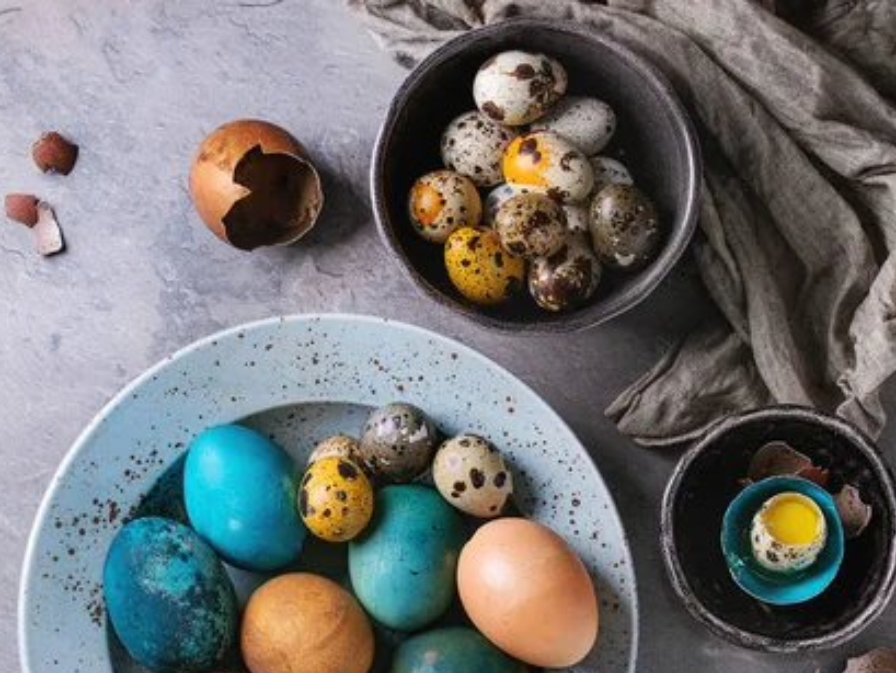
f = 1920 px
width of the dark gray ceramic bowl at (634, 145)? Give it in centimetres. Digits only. 11.4
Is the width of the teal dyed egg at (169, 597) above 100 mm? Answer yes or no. no
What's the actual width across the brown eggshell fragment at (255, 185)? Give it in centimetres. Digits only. 4.6
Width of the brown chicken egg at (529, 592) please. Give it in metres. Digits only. 0.041
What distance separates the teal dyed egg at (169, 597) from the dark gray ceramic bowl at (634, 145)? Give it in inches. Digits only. 9.1
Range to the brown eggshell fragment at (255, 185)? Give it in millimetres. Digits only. 711
